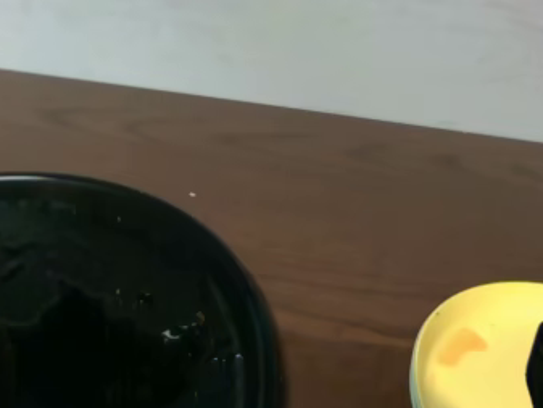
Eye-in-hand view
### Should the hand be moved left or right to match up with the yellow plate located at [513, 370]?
Right, as far as I can tell.

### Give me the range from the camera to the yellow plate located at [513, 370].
About 294 millimetres from the camera.

